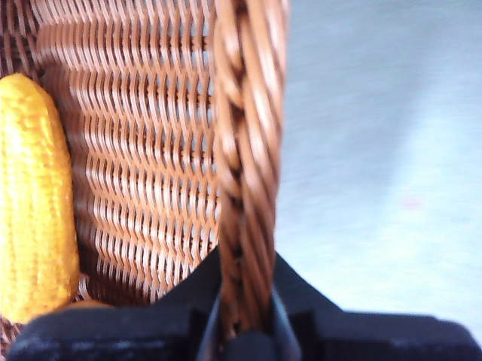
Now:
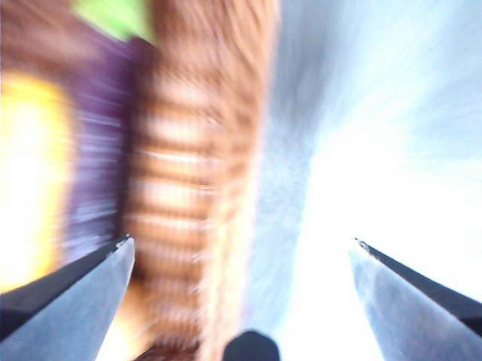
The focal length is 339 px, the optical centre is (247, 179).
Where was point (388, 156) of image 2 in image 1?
out of view
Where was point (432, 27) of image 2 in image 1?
out of view
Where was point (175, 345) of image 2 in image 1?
on the gripper
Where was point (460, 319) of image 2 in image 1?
on the gripper
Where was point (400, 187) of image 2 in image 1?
out of view
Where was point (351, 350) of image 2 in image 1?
on the gripper
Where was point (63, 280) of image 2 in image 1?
on the gripper
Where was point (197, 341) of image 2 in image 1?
on the gripper
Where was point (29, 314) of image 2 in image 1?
on the gripper
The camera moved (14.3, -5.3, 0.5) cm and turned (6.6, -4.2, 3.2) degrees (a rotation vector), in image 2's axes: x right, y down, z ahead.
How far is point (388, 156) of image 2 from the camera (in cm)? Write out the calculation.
In image 1: out of view, so can't triangulate
Estimated depth ≈ 21.1 cm
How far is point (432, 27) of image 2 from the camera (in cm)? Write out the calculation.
In image 1: out of view, so can't triangulate
Estimated depth ≈ 19.0 cm
